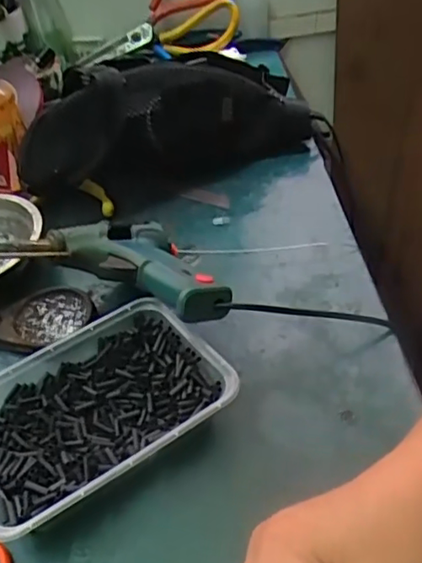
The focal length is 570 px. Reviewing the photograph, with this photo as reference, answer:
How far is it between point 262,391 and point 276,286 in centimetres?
10.0

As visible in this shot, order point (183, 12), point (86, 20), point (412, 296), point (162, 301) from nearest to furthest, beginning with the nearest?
point (162, 301), point (183, 12), point (86, 20), point (412, 296)

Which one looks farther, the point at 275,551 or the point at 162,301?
the point at 162,301

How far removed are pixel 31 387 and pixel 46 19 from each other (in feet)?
1.74

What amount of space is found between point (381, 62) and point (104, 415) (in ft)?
1.98

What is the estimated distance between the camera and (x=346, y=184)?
0.86 m

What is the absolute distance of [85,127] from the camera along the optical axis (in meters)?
0.51

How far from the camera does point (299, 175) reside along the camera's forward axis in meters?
0.56

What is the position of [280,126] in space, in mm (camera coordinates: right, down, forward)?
(67, -148, 564)

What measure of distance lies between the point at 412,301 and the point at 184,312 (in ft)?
2.39

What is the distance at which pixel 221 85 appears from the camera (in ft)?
1.73

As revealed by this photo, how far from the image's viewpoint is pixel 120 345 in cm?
39.0

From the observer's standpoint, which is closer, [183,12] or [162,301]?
[162,301]

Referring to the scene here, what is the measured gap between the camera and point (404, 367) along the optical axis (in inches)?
15.24

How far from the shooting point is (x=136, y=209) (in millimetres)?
563

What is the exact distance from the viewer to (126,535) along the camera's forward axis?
12.53 inches

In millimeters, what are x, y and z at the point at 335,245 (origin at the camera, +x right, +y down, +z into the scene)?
(101, -29, 473)

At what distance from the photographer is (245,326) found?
16.79 inches

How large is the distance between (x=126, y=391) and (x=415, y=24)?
0.57 metres

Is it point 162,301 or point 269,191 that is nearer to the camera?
point 162,301

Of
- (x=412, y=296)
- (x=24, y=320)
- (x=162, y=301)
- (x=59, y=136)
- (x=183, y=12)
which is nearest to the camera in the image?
(x=162, y=301)

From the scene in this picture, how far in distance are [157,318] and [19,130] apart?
11.10 inches

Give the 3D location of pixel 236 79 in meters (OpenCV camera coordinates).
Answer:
(0.023, -0.181, 0.531)
